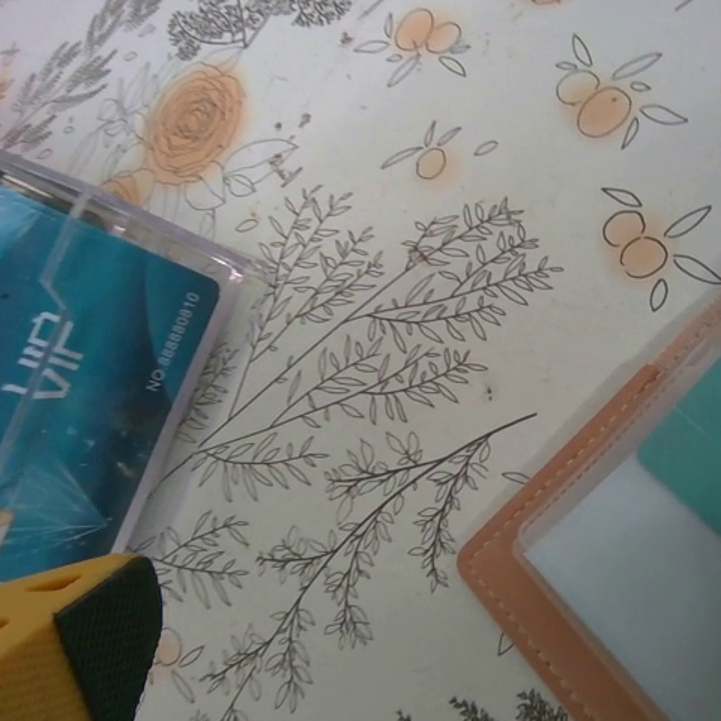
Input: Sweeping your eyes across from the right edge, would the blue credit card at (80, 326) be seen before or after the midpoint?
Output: after
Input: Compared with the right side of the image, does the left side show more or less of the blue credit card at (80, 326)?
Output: more
